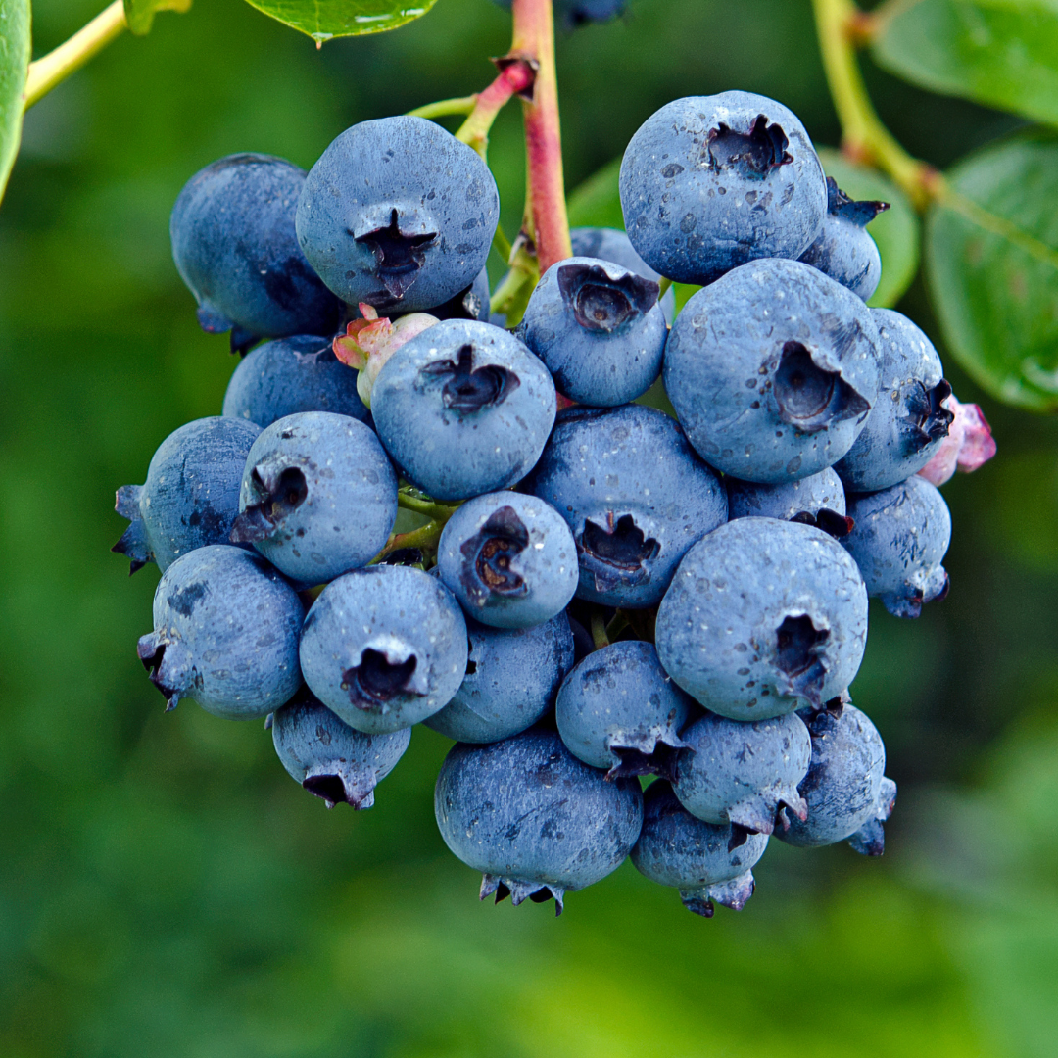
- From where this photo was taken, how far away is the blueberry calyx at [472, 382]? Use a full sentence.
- The photo places the blueberry calyx at [472, 382] at a depth of 4.5 inches.
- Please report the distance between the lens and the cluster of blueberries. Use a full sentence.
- From the lens, the cluster of blueberries is about 4.7 inches away.
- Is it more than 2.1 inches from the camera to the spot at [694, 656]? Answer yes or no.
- Yes
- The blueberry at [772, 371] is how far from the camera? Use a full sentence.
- In camera coordinates, the blueberry at [772, 371] has a depth of 4.5 inches.
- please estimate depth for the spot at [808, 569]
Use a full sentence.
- In this image, the depth of the spot at [808, 569] is roughly 4.5 inches.
